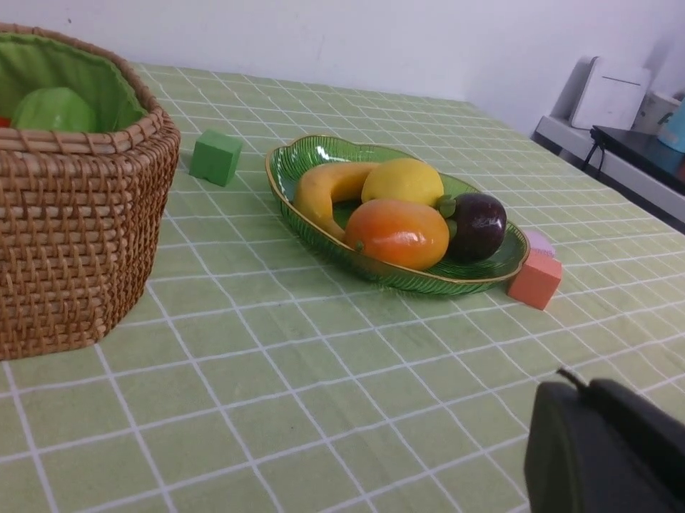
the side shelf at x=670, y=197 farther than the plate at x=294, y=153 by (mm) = 477
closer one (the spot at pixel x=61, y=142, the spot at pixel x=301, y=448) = spot at pixel x=61, y=142
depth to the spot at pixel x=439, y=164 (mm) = 787
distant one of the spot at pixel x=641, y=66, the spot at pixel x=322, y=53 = spot at pixel x=641, y=66
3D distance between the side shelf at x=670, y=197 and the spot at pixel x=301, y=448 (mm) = 932
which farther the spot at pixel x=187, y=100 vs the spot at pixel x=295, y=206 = spot at pixel x=187, y=100
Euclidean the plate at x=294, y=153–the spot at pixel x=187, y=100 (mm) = 182
